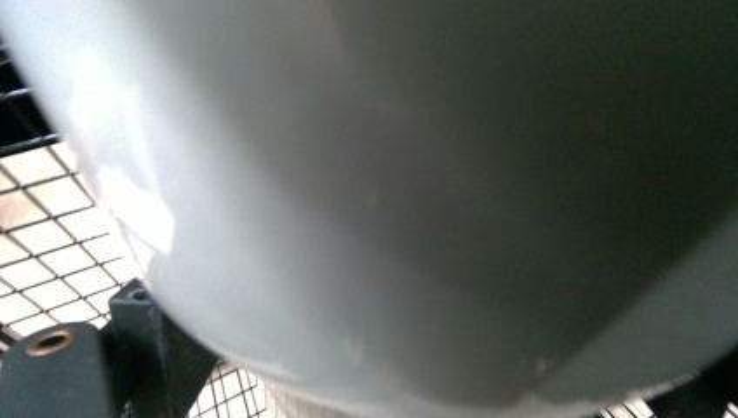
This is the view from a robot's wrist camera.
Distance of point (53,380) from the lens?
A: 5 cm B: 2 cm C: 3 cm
A
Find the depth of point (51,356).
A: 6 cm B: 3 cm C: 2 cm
A
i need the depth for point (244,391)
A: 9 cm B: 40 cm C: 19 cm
C
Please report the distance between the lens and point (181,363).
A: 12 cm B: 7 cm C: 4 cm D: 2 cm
B
